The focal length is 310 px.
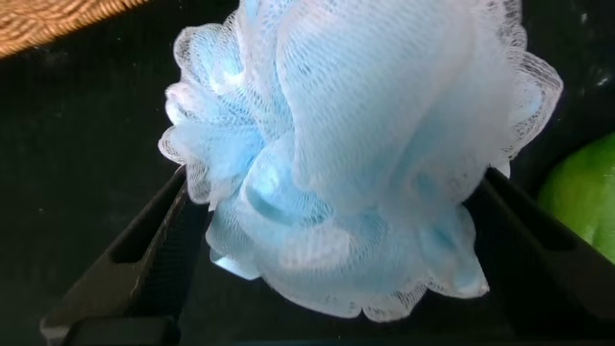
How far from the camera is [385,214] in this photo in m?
0.09

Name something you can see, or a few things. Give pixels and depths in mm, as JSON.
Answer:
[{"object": "pouf", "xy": [356, 154], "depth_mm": 79}]

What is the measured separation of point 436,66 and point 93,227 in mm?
212

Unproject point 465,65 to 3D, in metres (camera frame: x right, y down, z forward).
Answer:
(0.040, -0.026, 0.075)

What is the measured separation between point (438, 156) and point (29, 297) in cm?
27.1

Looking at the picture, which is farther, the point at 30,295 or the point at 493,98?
the point at 30,295

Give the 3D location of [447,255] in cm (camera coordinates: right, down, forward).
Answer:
(4.4, 2.5, 9.4)

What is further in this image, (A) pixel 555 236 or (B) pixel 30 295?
(B) pixel 30 295

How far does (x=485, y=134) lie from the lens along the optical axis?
0.275 feet

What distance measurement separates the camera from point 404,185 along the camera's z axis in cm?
8.4

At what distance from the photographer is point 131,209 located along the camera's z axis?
0.19 meters

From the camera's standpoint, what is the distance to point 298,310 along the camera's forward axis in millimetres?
206

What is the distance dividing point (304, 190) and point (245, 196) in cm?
1.8

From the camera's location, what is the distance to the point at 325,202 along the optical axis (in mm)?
85

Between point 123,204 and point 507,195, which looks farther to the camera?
point 123,204

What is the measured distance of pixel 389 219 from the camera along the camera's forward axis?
0.09 metres

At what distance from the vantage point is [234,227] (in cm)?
9.6

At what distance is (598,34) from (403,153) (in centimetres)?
16.3
